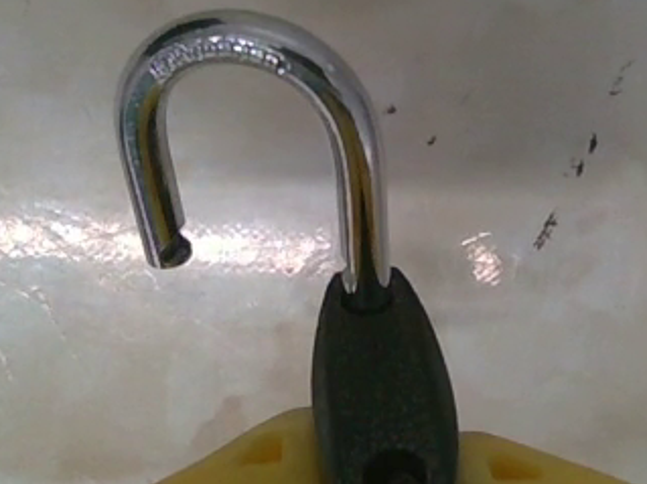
Question: Say the depth of the padlock at (384, 424). (Unit: inches)
Answer: 3.1 inches

Question: How much extra depth does the surface at (410, 199) have over the surface at (366, 422)? (Unit: inches)
Answer: 1.8 inches

Question: Length of the straight line joining the surface at (274, 304) and the padlock at (384, 424)? (Unit: inches)
Answer: 2.2 inches

Question: How much distance separates the camera from the surface at (116, 404)? (Unit: inches)
Answer: 5.6 inches

